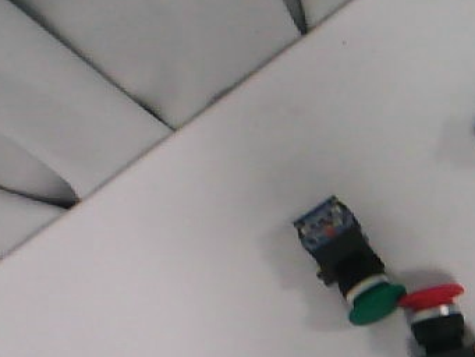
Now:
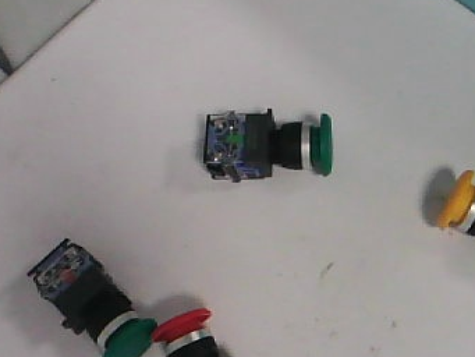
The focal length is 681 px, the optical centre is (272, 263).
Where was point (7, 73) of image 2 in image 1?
[302, 33]
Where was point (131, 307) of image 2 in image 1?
[384, 271]
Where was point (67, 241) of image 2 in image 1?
[334, 199]
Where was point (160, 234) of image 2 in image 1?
[423, 205]
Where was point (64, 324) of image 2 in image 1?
[319, 275]
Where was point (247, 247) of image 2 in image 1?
out of view
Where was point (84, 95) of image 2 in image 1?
[369, 60]
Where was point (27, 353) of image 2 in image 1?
[280, 295]
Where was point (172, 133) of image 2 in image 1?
[451, 105]
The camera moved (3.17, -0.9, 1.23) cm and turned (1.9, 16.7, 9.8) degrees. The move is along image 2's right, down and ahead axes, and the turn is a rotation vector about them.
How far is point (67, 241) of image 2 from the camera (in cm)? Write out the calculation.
Match in image 1: (334, 199)
Lens distortion: small
With the camera's turn undone = (334, 199) rotated by (-1.9, -16.7, -9.8) degrees = (124, 228)
Disparity in x = 124 - 67 = 57 px
Pixels from centre = 124 - 272 = -148 px
Depth = (focal length * move right - pixels from centre * move ahead) / disparity = (681 * 3.17 - (-148) * 1.23) / 57 = (2158.77 - (-182.04)) / 57 = 2340.81 / 57 = 41.1 cm
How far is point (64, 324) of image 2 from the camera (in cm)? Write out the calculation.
Match in image 1: (319, 275)
Lens distortion: small
With the camera's turn undone = (319, 275) rotated by (-1.9, -16.7, -9.8) degrees = (122, 307)
Disparity in x = 122 - 64 = 58 px
Pixels from centre = 122 - 272 = -150 px
Depth = (focal length * move right - pixels from centre * move ahead) / disparity = (681 * 3.17 - (-150) * 1.23) / 58 = (2158.77 - (-184.5)) / 58 = 2343.27 / 58 = 40.4 cm
